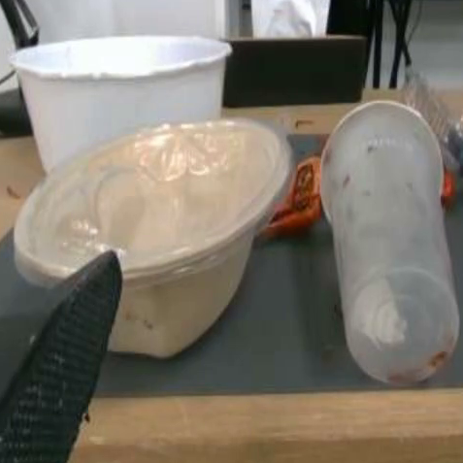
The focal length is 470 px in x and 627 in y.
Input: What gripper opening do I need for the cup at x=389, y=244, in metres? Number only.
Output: 0.061
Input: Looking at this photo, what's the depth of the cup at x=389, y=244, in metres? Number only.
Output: 0.237
